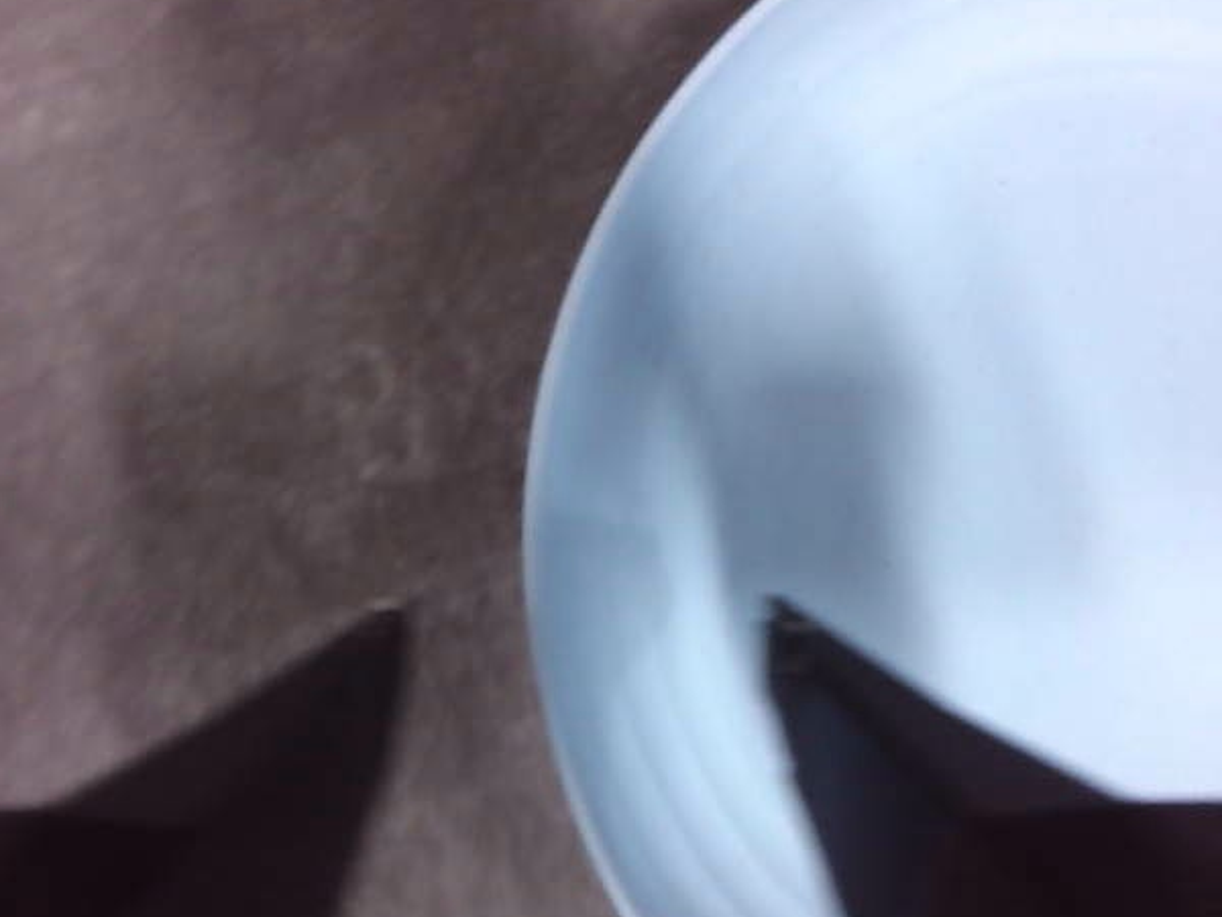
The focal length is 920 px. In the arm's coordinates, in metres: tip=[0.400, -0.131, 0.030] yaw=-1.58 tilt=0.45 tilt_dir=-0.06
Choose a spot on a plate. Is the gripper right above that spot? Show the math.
Plate: at (895, 361)
Spot straight below the gripper: (584, 626)
Error right in the picture ≈ 0.052 m
Error up in the picture ≈ 0.042 m
Picture right, in the arm's axes = (cos(yaw), sin(yaw)) = (cos(-1.58), sin(-1.58)) = (-0.009, -1.000)
Picture up, in the arm's axes = (-sin(yaw), cos(yaw)) = (1.000, -0.009)
Move = error right × picture right + error up × picture up = 0.052 × (-0.009, -1.000) + 0.042 × (1.000, -0.009) = (0.042, -0.052) m
Target = tip + move = (0.400, -0.131) + (0.042, -0.052) = (0.442, -0.183) m
Distance to move = √(0.042² + (-0.052)²) = 0.067 m
Lined up (within 0.02 m)? 0.067 ≥ 0.02, so no
